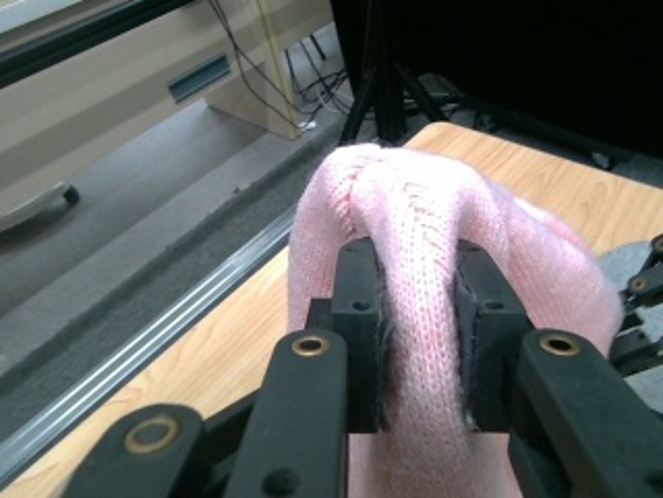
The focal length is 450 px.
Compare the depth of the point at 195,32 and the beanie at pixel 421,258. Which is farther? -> The point at 195,32
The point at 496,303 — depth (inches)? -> Approximately 3.1 in
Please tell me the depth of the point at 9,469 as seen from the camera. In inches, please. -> Approximately 41.5 in
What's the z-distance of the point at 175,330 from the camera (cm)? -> Approximately 122.7 cm
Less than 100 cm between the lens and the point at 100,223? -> Nope
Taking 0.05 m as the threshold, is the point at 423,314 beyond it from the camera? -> Yep
